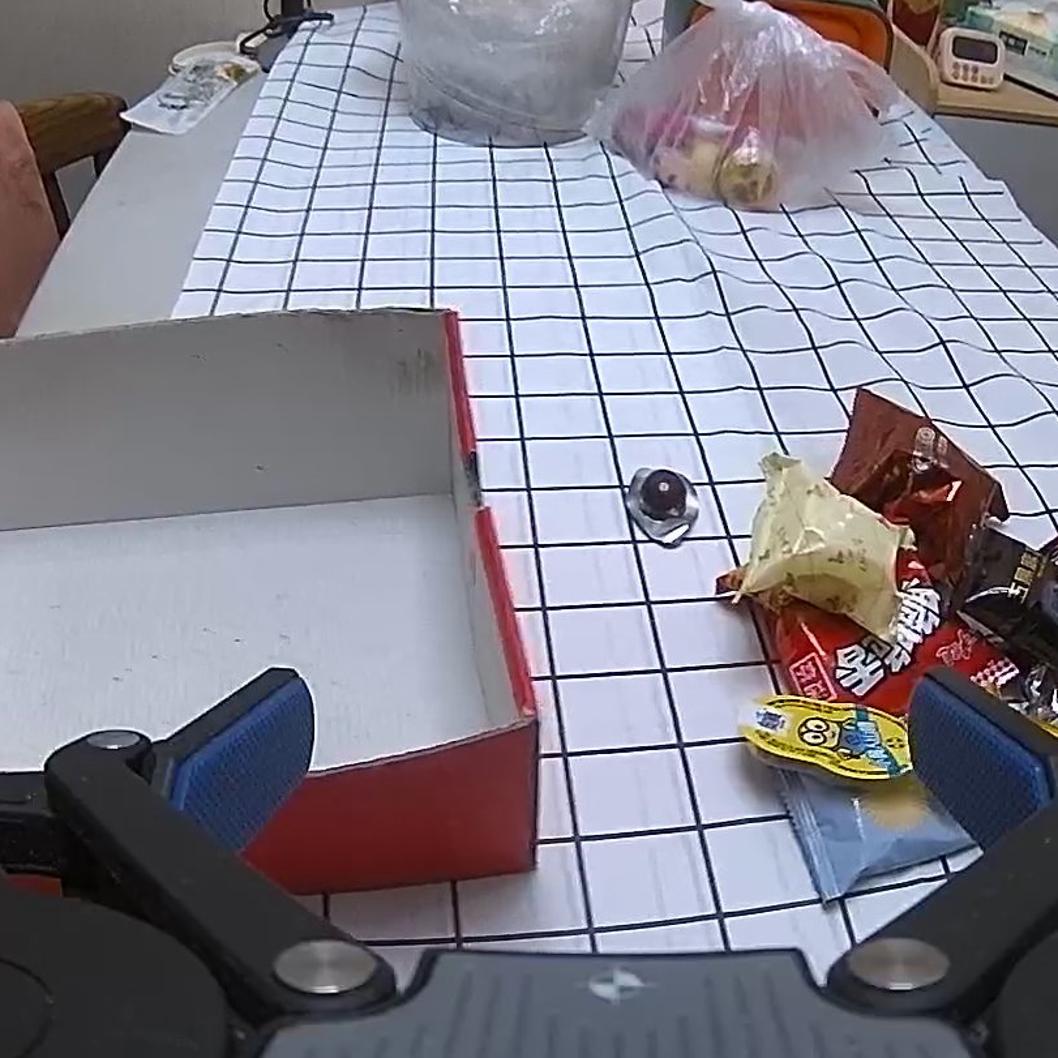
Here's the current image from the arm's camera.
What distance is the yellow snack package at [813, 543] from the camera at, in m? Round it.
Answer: 0.38 m
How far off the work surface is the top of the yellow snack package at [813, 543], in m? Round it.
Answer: 0.07 m
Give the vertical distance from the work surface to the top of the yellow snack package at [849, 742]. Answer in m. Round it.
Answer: 0.03 m
